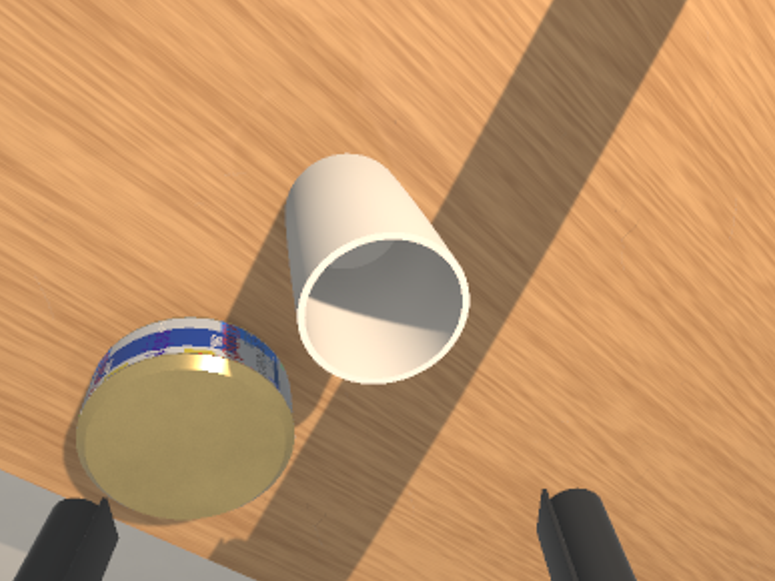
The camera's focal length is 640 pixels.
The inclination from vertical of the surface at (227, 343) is 0 degrees.
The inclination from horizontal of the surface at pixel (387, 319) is 89 degrees.
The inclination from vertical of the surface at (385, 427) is 90 degrees.
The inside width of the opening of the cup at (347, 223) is 0.05 metres.
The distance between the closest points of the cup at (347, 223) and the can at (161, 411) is 0.04 metres.
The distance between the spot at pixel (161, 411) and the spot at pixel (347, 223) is 0.11 metres.
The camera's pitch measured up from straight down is 31 degrees.
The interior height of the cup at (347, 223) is 0.07 metres.
